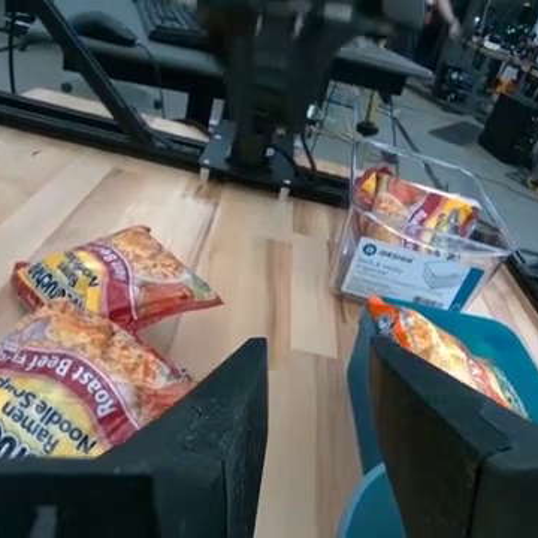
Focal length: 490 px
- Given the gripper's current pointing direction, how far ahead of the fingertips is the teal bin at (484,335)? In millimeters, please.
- 244 mm
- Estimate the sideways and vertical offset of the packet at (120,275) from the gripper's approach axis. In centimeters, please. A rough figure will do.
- left 12 cm and down 6 cm
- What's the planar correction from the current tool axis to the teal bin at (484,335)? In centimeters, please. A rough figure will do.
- right 15 cm and down 13 cm
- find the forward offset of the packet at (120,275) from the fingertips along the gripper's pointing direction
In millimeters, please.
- 211 mm
